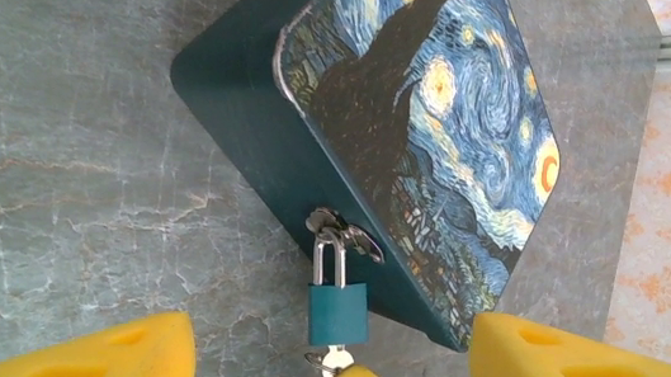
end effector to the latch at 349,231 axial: 8.8 centimeters
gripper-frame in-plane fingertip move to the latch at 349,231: right 0.7 centimeters / down 3.7 centimeters
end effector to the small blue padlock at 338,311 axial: 8.2 centimeters
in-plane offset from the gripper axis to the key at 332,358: right 0.1 centimeters / down 9.4 centimeters
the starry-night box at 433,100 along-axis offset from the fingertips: 11.5 centimeters
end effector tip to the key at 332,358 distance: 12.2 centimeters
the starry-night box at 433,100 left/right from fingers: right 3.9 centimeters
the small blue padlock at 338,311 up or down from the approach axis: down
